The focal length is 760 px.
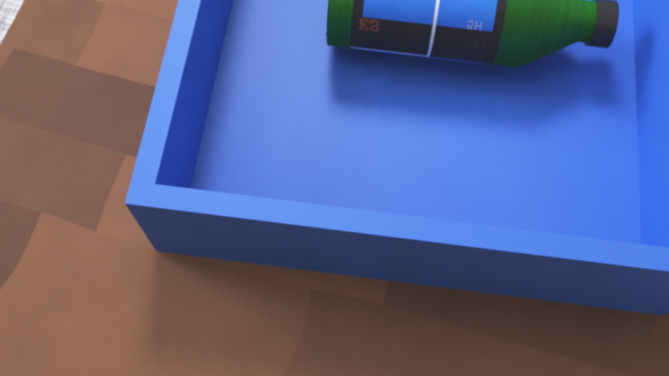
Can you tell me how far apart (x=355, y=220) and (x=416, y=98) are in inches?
5.51

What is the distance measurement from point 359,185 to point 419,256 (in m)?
0.08

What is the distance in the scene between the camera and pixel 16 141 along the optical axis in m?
0.48

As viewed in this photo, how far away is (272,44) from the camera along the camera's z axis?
50.9 centimetres

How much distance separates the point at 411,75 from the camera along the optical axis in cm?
50.0

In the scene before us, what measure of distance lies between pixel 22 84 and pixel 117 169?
0.09 metres

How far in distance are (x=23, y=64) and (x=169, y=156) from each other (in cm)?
16.4

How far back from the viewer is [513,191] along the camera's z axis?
0.47 m

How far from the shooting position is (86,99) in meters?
0.49

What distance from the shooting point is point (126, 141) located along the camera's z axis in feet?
1.58

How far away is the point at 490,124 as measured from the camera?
1.593ft

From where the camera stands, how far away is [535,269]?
1.295 ft

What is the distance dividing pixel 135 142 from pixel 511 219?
239 millimetres

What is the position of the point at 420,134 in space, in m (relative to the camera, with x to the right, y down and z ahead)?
(0.055, -0.034, 0.482)

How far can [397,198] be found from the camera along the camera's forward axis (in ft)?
1.52

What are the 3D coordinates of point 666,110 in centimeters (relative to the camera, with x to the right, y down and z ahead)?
(19.3, -4.5, 43.8)

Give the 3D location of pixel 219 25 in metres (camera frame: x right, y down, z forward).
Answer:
(-0.074, -0.105, 0.489)
